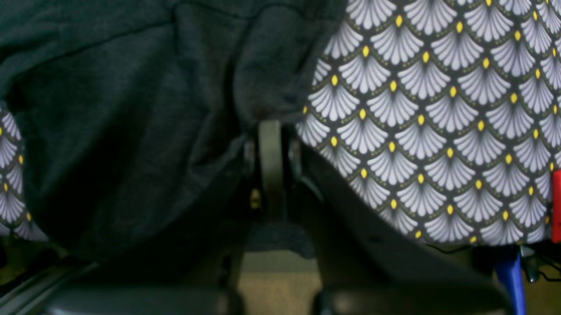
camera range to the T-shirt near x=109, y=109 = 14.0 centimeters
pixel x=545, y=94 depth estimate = 15.3 centimeters
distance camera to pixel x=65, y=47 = 13.9 centimeters
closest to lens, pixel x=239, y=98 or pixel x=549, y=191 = pixel x=239, y=98
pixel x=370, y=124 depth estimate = 16.0 centimeters
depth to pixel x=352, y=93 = 15.8 centimeters
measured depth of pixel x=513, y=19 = 14.9 centimeters
